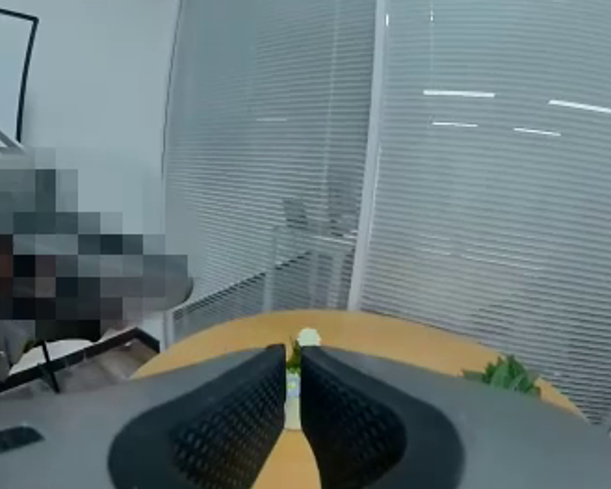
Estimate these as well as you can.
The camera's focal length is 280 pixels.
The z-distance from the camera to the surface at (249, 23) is 106 centimetres.
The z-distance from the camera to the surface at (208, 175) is 132 centimetres.
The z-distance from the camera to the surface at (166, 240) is 156 centimetres.
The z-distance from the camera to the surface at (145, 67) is 137 centimetres.
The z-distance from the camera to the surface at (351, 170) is 100 centimetres.
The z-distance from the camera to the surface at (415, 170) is 90 centimetres.
